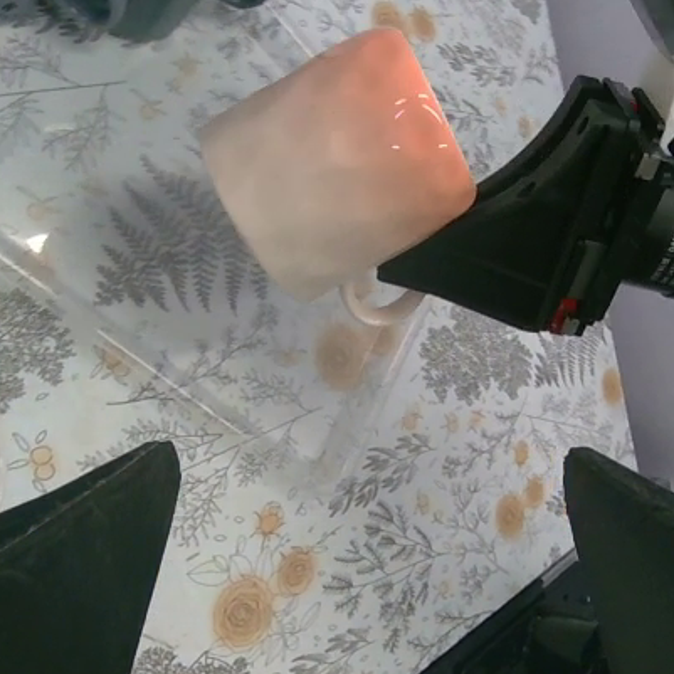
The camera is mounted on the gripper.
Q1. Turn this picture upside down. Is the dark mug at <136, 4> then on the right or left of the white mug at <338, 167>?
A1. right

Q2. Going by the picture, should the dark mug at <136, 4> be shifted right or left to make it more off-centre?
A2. left

